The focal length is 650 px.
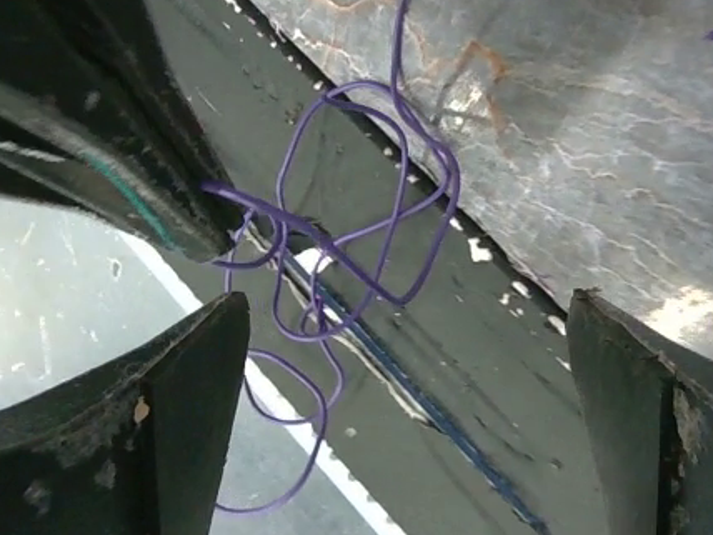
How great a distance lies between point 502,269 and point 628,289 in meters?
0.04

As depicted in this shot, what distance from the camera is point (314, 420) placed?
0.26 metres

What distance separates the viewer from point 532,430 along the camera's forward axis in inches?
7.97

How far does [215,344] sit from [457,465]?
0.12 m

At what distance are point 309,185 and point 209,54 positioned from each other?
60 millimetres

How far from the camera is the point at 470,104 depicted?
0.586 ft

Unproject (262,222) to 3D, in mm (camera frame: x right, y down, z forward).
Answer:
(-33, -16, 239)

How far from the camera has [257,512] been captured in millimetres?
306

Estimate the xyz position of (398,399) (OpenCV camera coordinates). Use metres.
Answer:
(0.015, 0.045, 0.227)

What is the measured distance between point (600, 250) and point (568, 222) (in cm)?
1.1

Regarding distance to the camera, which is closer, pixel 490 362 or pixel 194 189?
pixel 194 189

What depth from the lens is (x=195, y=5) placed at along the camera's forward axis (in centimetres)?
22.8

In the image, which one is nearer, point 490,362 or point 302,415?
point 490,362

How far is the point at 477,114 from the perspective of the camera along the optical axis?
17.8 cm

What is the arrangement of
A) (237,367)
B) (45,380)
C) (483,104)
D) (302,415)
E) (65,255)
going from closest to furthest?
1. (237,367)
2. (483,104)
3. (302,415)
4. (65,255)
5. (45,380)

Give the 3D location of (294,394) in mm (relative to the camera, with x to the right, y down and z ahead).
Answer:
(-24, 49, 262)

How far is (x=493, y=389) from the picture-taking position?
206mm

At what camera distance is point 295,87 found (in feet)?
0.70

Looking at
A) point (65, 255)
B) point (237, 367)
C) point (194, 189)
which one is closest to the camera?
point (194, 189)

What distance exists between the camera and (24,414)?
8.9 centimetres

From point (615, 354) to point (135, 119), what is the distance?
0.300 ft

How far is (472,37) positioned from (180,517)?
13.3 cm
